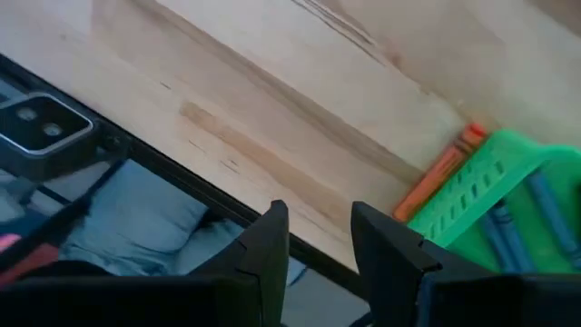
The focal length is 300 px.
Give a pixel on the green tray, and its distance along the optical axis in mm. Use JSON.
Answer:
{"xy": [490, 194], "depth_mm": 114}

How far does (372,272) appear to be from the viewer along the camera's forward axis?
0.084 m

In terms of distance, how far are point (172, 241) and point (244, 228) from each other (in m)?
0.403

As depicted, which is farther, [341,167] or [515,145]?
[341,167]

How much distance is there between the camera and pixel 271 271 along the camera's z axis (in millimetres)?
68

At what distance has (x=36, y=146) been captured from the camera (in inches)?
6.68

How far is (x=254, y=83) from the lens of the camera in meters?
0.170

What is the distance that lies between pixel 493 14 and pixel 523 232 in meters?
0.122

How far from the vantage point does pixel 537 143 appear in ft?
0.485

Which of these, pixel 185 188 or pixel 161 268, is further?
pixel 161 268

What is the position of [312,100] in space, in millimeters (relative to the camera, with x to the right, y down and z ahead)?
(9, -36, 166)

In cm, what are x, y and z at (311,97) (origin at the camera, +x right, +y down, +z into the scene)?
(0.9, -3.7, 16.5)

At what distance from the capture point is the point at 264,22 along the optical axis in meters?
0.152

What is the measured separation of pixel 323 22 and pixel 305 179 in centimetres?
9.4

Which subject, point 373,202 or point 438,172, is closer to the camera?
point 438,172

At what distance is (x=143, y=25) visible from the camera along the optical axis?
0.554 feet

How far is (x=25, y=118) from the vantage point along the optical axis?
0.178 m

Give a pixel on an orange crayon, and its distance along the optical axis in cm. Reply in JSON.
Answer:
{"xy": [442, 173], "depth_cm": 16.3}
